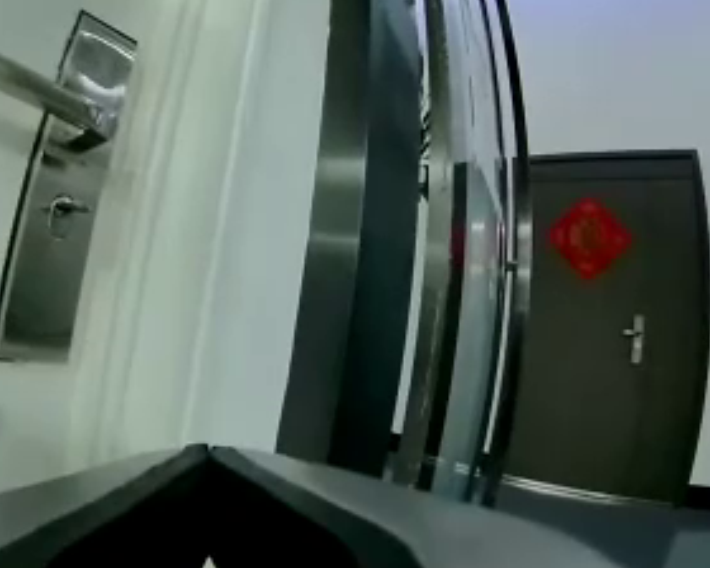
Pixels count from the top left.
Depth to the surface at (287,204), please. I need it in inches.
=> I'd estimate 19.1 in.
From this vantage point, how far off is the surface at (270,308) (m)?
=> It's about 0.457 m away.
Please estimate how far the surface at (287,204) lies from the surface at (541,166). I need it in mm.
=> That's roughly 2989 mm.
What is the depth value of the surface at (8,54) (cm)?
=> 19.0 cm or so.
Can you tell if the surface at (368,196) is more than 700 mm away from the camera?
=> Nope.
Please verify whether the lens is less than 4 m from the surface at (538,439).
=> Yep.
